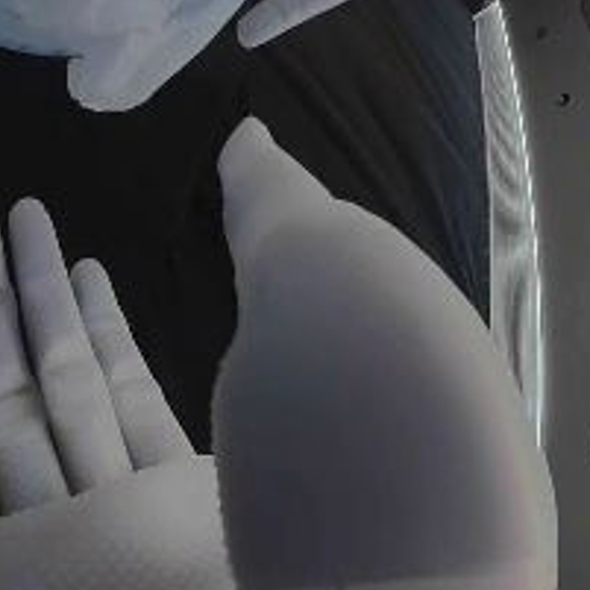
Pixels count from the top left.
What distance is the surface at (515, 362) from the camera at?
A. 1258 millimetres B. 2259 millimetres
A
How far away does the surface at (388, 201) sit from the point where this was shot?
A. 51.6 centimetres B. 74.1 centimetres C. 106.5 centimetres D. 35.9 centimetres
C
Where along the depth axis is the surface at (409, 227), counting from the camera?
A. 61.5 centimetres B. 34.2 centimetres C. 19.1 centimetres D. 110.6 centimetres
D
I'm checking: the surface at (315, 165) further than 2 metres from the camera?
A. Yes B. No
B
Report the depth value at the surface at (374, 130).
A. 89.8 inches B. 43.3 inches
B
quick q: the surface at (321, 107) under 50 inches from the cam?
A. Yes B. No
A
